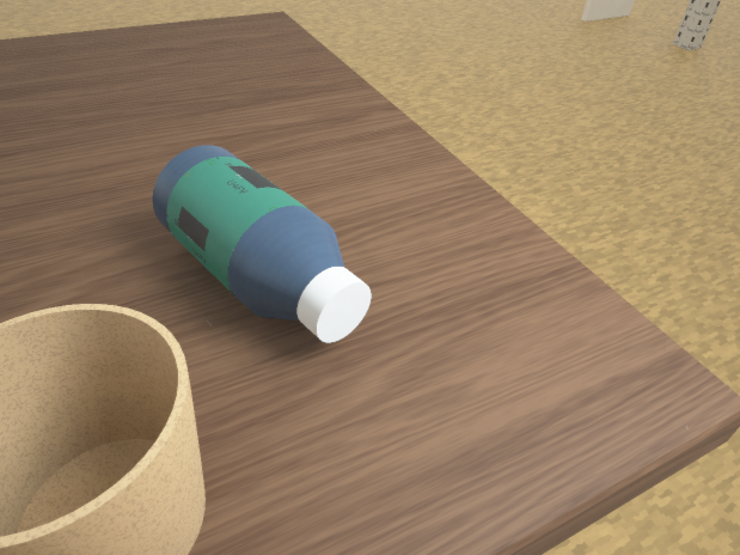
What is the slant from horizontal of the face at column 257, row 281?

approx. 70°

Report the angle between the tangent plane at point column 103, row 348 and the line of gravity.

approx. 5°

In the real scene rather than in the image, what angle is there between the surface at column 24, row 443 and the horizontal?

approx. 85°

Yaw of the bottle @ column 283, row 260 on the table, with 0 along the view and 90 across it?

approx. 44°

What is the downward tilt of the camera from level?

approx. 42°

